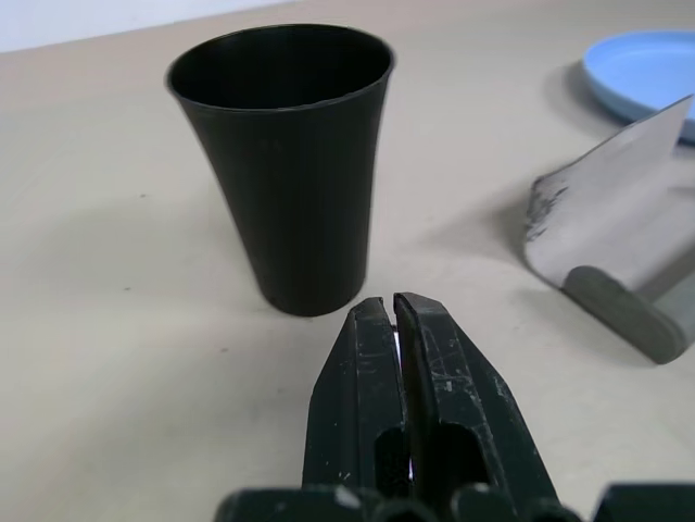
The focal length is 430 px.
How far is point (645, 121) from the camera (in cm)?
22.5
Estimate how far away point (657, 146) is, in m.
0.248
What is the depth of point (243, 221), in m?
0.167
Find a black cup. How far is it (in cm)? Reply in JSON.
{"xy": [317, 116], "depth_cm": 12.6}
